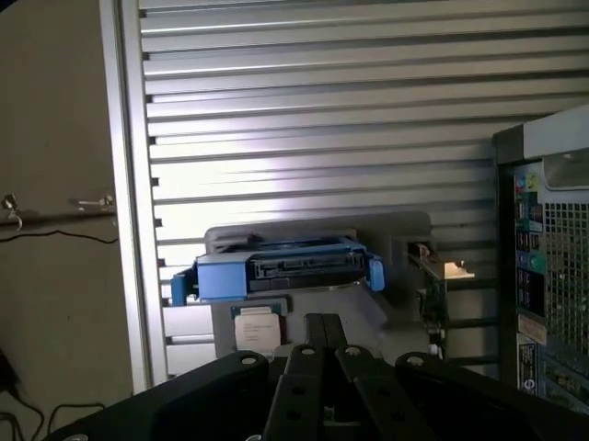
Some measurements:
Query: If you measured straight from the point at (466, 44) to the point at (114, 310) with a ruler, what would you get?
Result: 129 centimetres
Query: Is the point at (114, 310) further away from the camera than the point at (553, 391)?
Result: yes
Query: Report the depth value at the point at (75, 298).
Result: 125 centimetres
